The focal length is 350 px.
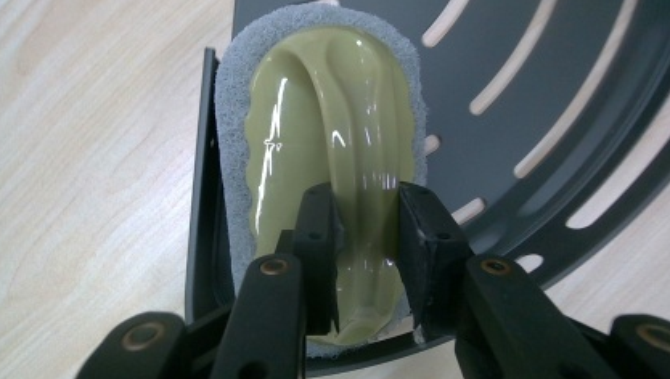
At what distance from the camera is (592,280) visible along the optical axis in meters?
0.19

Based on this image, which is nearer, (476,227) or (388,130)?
(388,130)

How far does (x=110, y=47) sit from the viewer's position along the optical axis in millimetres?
153

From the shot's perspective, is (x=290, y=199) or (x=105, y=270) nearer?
(x=290, y=199)

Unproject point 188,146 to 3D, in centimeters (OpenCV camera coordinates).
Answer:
(-6.8, -2.0, 16.2)

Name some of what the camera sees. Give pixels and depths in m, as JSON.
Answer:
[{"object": "scrubber", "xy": [330, 118], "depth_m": 0.094}, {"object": "dark grey slotted corner shelf", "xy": [555, 93], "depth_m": 0.175}]

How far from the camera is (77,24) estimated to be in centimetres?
15.1

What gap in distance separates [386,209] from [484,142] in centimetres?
10.1

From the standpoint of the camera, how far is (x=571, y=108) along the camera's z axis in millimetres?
177

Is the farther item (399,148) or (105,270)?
(105,270)

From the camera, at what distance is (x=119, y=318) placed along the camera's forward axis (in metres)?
0.17

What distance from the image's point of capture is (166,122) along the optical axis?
0.523 ft

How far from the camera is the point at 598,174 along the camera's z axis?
18.0cm

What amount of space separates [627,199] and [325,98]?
14.4 centimetres

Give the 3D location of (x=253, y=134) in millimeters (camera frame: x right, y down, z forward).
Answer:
(-24, -16, 103)

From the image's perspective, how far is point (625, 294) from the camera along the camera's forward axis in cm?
19.4

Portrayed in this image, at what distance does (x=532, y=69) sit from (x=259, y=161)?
148mm

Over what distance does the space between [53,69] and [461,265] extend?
18.4 centimetres
